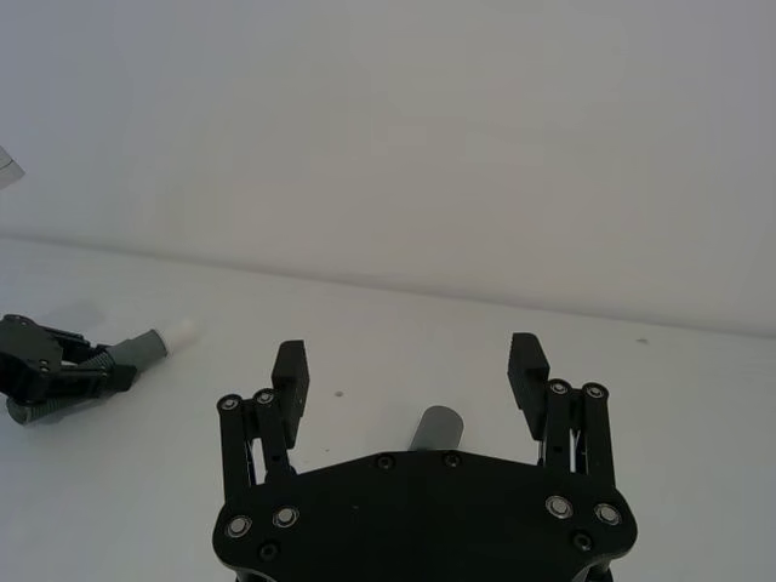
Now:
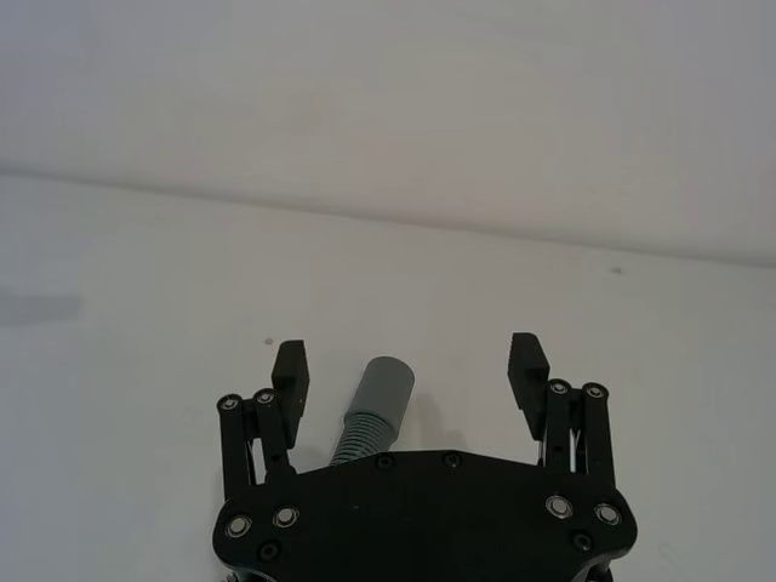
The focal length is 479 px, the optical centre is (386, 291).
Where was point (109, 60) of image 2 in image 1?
[214, 169]
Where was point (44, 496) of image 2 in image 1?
[166, 514]
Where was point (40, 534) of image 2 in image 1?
[166, 542]
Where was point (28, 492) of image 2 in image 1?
[154, 510]
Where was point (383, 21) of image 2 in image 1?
[435, 140]
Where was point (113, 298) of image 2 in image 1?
[211, 359]
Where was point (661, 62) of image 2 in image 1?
[663, 170]
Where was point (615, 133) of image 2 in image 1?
[630, 225]
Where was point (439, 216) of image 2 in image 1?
[480, 294]
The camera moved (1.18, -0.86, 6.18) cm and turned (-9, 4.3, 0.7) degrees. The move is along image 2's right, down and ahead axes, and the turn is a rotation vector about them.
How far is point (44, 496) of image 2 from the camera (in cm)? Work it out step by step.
Same point in image 1: (166, 514)
Lens distortion: small
Corrected for the turn = (166, 514) rotated by (9, -4.3, -0.7) degrees = (138, 437)
Shift in x = 138 − 44 = 94 px
Pixels from centre = 138 − 386 = -248 px
Depth = (focal length × move right − pixels from centre × move ahead) ÷ shift = (479 × 1.18 − (-248) × 6.18) ÷ 94 = (565.22 − (-1532.64)) ÷ 94 = 2097.86 ÷ 94 = 22.3 cm
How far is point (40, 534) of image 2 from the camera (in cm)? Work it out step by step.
Same point in image 1: (166, 542)
Lens distortion: small
Corrected for the turn = (166, 542) rotated by (9, -4.3, -0.7) degrees = (140, 463)
Shift in x = 140 − 40 = 100 px
Pixels from centre = 140 − 386 = -246 px
Depth = (focal length × move right − pixels from centre × move ahead) ÷ shift = (479 × 1.18 − (-246) × 6.18) ÷ 100 = (565.22 − (-1520.28)) ÷ 100 = 2085.5 ÷ 100 = 20.9 cm
